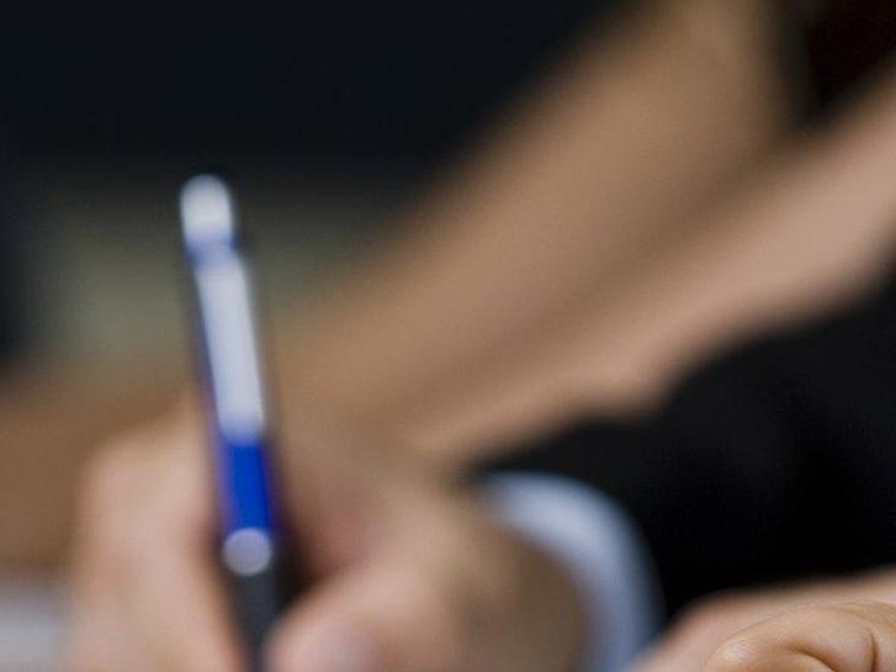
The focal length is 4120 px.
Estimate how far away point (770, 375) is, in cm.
109.7
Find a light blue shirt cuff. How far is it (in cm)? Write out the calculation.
Position in the image: (586, 566)
Edge pixels: (536, 475), (632, 660)
Size in the image = √((632 − 536)² + (660 − 475)²) = 208 px
True size ≈ 5.2 cm
Distance from the camera = focal length × true size ÷ size in the image = 4120 × 5.2 ÷ 208 = 103.0 cm
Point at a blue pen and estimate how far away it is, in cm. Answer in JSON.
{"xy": [243, 475], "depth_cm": 94.9}
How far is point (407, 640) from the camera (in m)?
0.93
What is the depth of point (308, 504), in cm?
97.4
